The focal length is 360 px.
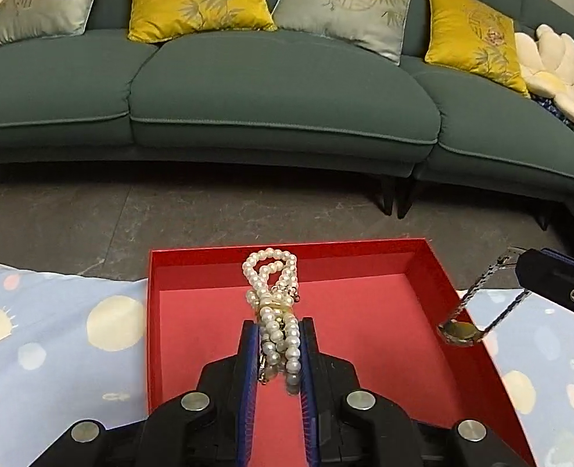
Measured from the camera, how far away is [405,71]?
3.016ft

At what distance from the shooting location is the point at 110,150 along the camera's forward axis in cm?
74.7

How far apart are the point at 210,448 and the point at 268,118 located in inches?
27.69

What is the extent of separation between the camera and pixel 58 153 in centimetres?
71.5

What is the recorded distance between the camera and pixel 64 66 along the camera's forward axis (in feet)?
2.171

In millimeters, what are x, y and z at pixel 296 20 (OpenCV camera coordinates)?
(29, -645, 955)

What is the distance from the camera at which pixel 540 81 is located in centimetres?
101.0

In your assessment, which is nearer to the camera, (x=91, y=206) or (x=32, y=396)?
(x=32, y=396)

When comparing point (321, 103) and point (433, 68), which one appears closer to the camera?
point (321, 103)

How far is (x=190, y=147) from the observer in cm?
75.1

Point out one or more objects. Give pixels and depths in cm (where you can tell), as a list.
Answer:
- shallow red tray (478, 353): 24.2 cm
- bundled pearl necklace (273, 300)
- teal sofa (221, 103): 68.8 cm

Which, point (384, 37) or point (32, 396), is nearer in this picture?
point (32, 396)

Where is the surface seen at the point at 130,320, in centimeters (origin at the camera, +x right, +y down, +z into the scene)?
(-12.4, 6.8, 26.0)

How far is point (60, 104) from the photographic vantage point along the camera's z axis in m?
0.626

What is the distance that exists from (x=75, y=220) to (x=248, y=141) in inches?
20.46

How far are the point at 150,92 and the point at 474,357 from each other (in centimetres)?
71.7

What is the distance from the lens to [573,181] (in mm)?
883

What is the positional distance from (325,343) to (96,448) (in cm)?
23.9
